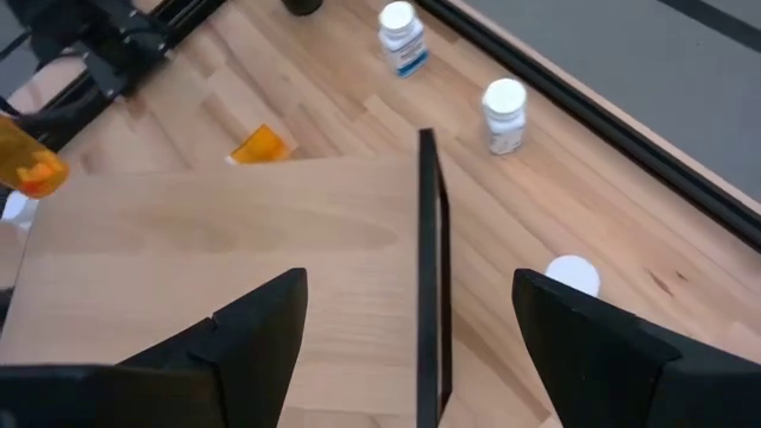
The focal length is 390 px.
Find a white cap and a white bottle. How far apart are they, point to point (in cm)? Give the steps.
White cap: pixel (572, 271), depth ≈ 33.7 cm
White bottle: pixel (400, 35), depth ≈ 44.2 cm
Difference across the image ≈ 29.5 cm
Depth difference = 44.2 - 33.7 = 10.5 cm
Total distance = √(difference across the image² + depth difference²) = √(29.5² + 10.5²) = 31.3 cm
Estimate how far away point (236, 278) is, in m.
0.318
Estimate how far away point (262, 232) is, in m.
0.324
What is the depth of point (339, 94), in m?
0.525
